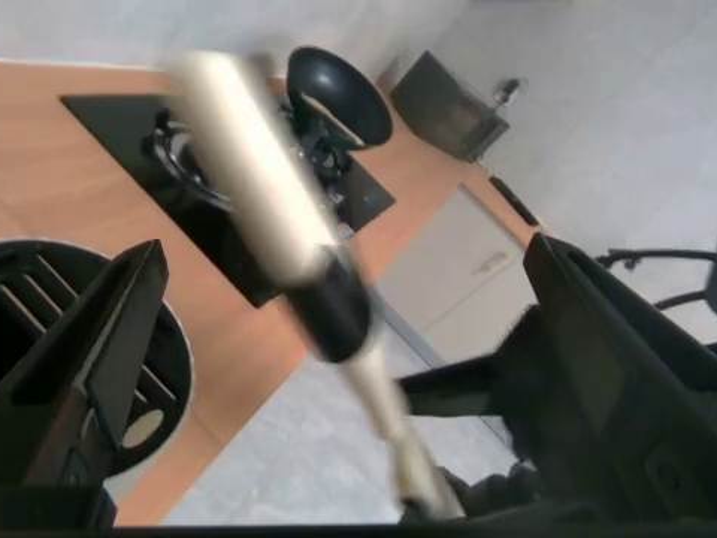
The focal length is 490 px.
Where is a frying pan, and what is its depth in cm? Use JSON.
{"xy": [351, 96], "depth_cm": 112.3}
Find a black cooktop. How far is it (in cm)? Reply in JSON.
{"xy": [115, 117], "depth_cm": 73.8}
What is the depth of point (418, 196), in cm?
127.2
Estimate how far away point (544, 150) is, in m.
1.733
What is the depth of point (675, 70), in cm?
152.6
